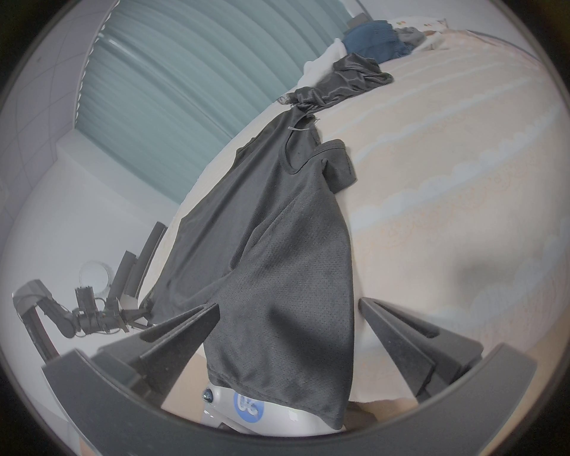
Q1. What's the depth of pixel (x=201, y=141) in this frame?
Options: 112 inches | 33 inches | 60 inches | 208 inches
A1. 60 inches

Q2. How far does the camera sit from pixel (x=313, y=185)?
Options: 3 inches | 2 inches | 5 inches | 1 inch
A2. 5 inches

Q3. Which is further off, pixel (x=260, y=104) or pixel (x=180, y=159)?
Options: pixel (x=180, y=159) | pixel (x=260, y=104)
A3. pixel (x=180, y=159)

